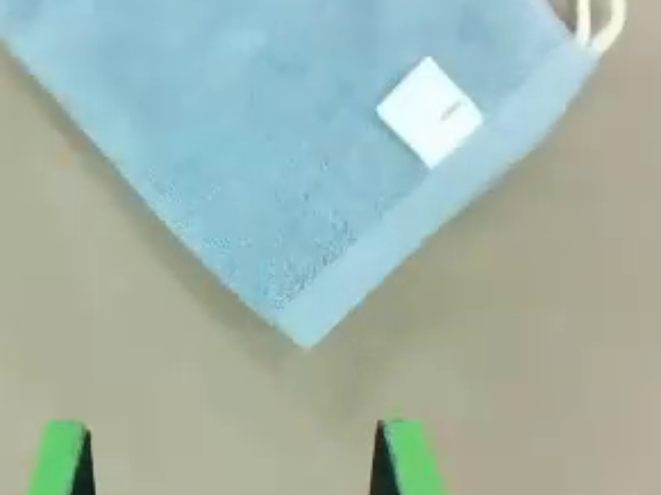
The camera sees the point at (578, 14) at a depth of 334 mm.
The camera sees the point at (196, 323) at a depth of 346 mm.
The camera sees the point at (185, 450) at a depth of 357 mm.
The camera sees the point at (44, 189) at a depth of 330 mm.
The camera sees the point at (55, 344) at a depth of 343 mm.
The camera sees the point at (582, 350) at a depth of 362 mm.
